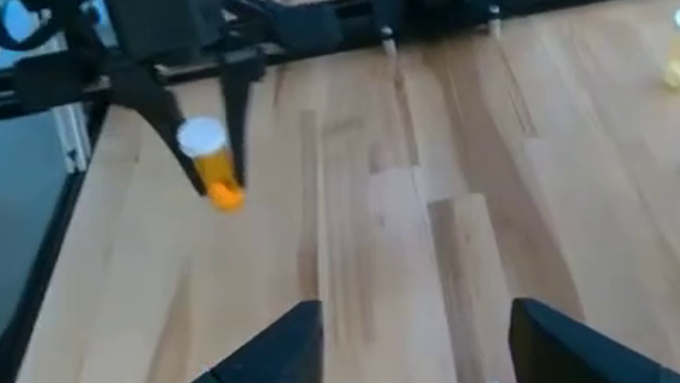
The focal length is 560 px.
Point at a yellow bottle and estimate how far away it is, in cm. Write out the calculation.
Pixel: (200, 137)
Edge pixels: (196, 118), (227, 211)
Span in the image = √((227 − 196)² + (211 − 118)²) = 98 px
True span ≈ 6.2 cm
Depth = focal length × true span / span in the image = 560 × 6.2 / 98 = 35.4 cm
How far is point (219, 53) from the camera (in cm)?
31.4
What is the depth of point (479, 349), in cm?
35.2
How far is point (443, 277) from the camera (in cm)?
38.9
